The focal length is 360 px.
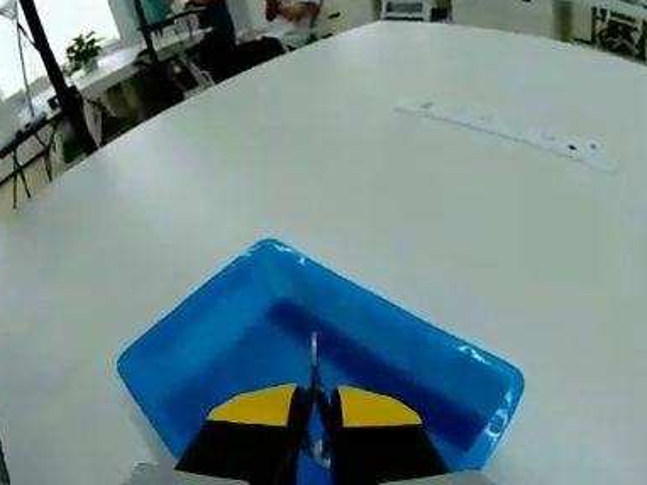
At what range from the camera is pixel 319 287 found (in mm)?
198

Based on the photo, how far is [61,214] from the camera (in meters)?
0.413

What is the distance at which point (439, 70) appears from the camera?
537 mm

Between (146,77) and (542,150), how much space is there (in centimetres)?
257.9

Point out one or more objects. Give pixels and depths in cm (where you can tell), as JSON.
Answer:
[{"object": "container", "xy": [259, 323], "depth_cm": 22.7}, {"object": "tweezers", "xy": [314, 356]}]

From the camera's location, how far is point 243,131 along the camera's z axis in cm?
48.0

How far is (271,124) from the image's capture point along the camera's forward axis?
476mm

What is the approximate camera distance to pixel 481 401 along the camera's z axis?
0.149m

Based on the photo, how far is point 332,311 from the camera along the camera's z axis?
0.203m

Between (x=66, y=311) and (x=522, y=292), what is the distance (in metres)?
0.383

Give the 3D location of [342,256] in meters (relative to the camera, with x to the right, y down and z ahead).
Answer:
(0.015, 0.011, 0.272)

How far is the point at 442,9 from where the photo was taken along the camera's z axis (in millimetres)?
2316

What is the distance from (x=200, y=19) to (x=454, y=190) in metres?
2.334

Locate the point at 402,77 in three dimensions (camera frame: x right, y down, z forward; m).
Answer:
(0.133, -0.272, 0.540)

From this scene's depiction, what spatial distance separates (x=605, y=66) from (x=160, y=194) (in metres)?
0.837

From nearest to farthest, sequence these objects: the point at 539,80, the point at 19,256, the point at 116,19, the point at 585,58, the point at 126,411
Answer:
the point at 126,411 → the point at 19,256 → the point at 539,80 → the point at 585,58 → the point at 116,19

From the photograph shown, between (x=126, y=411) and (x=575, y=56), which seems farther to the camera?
(x=575, y=56)

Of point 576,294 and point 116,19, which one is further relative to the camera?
point 116,19
